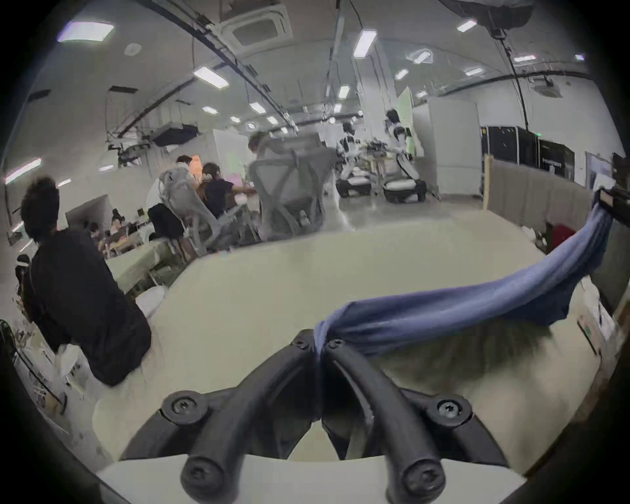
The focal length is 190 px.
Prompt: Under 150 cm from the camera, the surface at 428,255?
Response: Yes

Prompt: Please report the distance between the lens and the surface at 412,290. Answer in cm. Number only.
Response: 50.4

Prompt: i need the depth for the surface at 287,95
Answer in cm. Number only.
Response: 552.4

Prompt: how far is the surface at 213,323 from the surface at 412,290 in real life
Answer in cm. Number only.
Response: 64.2

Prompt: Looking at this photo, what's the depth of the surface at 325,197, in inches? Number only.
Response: 155.7

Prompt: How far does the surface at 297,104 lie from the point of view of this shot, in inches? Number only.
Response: 228.0

